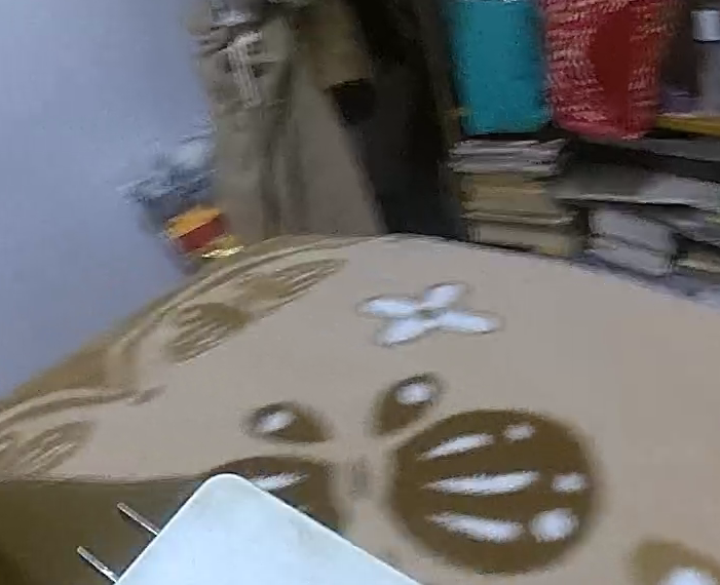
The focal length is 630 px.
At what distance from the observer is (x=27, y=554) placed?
0.23 m

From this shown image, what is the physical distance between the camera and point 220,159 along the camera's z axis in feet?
4.05

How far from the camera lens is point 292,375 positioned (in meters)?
0.42

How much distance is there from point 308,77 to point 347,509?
99.3cm

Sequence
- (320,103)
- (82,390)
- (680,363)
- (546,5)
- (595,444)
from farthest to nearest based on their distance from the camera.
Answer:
1. (320,103)
2. (546,5)
3. (82,390)
4. (680,363)
5. (595,444)

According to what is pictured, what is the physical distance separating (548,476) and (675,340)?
16.4 centimetres

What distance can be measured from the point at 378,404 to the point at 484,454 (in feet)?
0.25

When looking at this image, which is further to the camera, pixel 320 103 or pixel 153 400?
pixel 320 103

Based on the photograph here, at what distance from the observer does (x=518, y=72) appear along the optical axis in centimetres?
98.1

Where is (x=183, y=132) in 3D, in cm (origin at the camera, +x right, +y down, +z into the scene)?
(-38.0, -37.2, 136.4)

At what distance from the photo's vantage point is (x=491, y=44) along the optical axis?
0.97m

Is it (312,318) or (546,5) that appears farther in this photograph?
(546,5)

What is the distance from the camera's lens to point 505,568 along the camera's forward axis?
0.854 ft

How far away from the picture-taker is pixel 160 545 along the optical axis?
0.321ft

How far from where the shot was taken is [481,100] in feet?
3.44

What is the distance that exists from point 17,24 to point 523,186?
1.01 m

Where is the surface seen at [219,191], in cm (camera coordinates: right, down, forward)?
(-27.6, -21.0, 125.5)

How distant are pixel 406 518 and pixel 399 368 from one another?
0.412ft

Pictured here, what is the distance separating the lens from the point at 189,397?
0.42 meters

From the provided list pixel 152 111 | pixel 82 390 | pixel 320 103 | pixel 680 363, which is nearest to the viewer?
pixel 680 363

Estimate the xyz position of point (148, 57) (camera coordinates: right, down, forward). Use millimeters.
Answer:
(-433, -536, 1277)

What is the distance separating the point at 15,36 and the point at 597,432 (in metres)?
1.24

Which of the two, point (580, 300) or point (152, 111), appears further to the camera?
point (152, 111)
